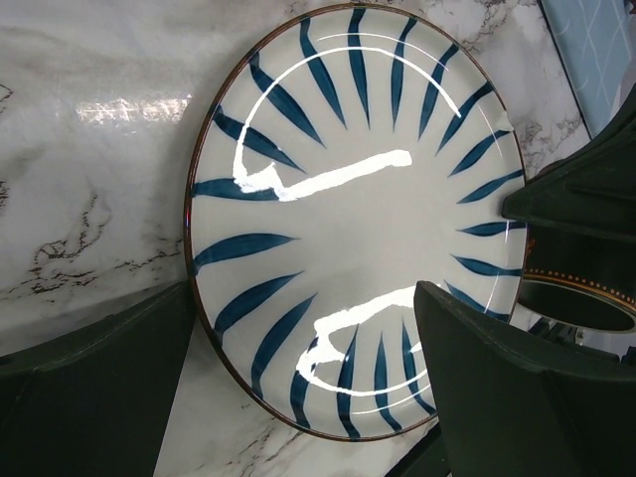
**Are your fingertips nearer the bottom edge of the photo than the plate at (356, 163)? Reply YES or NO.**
YES

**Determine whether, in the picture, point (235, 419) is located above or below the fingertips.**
below

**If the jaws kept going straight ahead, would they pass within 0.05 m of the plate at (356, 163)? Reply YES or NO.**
YES

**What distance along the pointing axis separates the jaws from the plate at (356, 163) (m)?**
0.068

